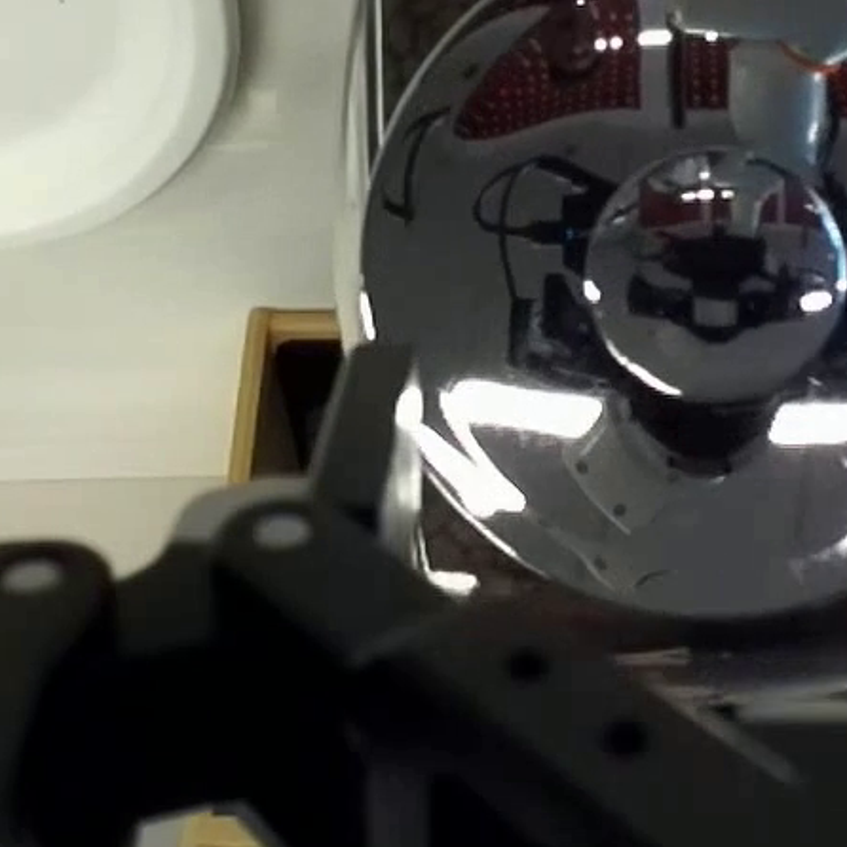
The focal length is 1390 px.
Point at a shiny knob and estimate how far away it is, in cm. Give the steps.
Pixel: (716, 257)
Edge pixels: (591, 235), (836, 317)
Size in pixels = sqrt((836 - 591)^2 + (317 - 235)^2) = 258 px
Real size ≈ 4.4 cm
Depth = focal length * real size / size in pixels = 1390 * 4.4 / 258 = 23.7 cm
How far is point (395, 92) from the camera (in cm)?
28.2
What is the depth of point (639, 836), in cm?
7.5
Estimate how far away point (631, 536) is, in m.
0.238
